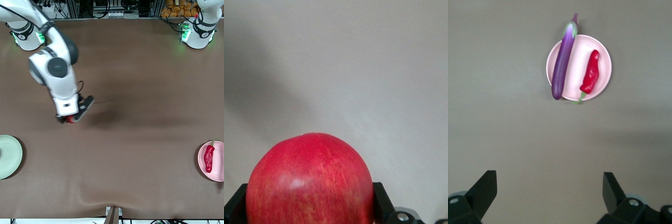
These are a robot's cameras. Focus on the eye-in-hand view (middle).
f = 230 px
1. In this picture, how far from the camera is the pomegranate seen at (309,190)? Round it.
0.10 m
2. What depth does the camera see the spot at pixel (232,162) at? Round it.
0.32 m
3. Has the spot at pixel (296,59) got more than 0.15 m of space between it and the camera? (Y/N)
Y
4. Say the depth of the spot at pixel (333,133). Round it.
0.33 m
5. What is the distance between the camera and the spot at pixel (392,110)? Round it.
0.34 m
